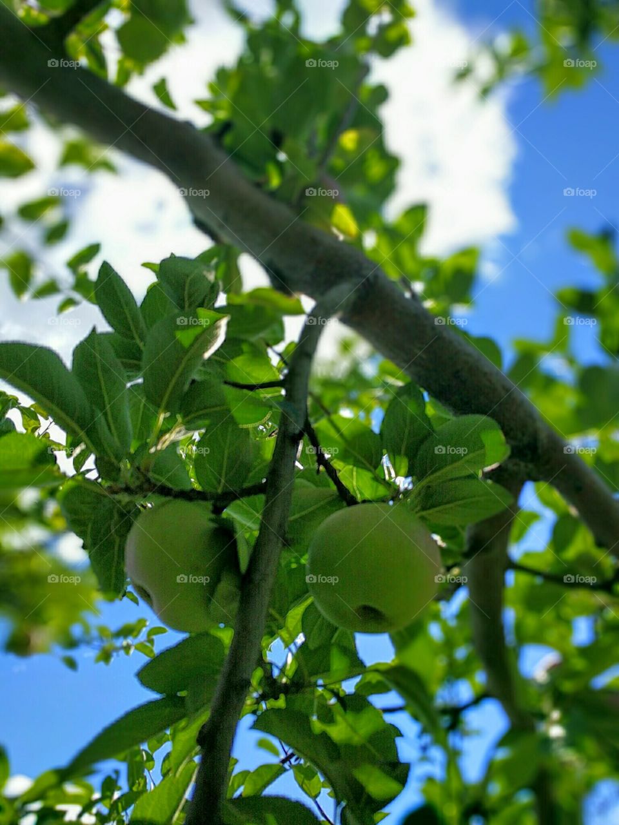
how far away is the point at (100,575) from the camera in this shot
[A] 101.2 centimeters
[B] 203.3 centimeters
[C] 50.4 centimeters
[C] 50.4 centimeters
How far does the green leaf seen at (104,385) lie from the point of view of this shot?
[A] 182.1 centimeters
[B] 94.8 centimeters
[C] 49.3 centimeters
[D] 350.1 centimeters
[C] 49.3 centimeters
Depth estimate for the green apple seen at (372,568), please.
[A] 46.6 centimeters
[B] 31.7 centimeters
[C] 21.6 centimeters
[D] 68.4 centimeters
[A] 46.6 centimeters
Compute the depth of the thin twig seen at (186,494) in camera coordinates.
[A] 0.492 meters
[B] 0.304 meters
[A] 0.492 meters
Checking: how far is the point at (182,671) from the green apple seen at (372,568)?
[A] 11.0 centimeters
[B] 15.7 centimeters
[A] 11.0 centimeters
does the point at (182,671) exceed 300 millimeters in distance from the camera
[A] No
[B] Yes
[B] Yes
